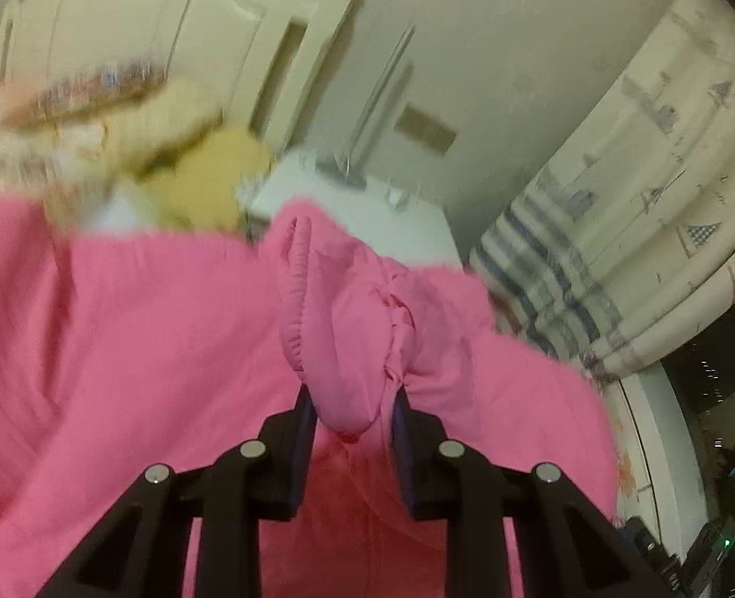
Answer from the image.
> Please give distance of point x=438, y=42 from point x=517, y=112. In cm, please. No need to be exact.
~31 cm
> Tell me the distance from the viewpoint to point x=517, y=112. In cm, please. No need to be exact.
~77 cm
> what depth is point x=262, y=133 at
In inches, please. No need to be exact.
~31 in
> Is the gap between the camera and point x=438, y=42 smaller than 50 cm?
no
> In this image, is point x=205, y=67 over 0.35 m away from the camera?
yes
